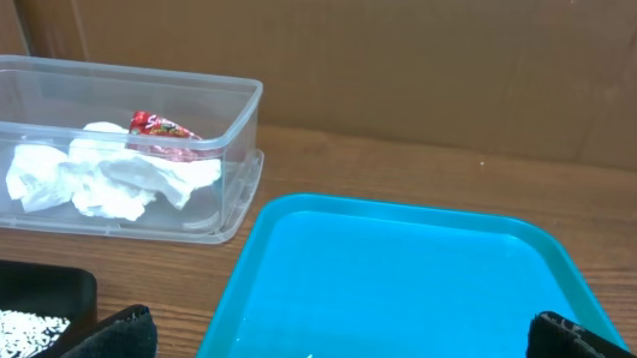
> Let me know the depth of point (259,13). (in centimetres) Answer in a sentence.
The camera is separated from point (259,13) by 55.2 cm.
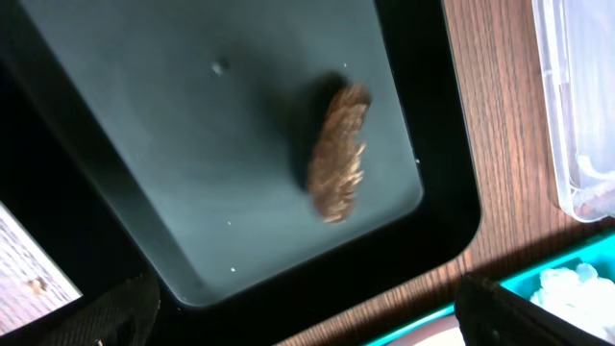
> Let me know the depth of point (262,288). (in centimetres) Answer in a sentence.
The camera is separated from point (262,288) by 19.9 cm.
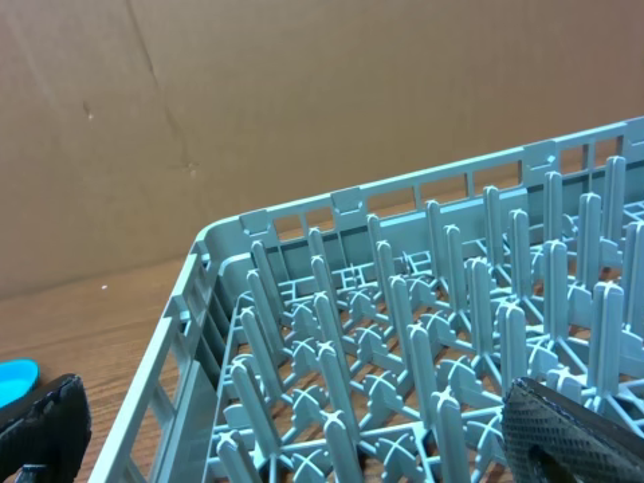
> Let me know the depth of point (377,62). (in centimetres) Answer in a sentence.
The camera is separated from point (377,62) by 53.1 cm.
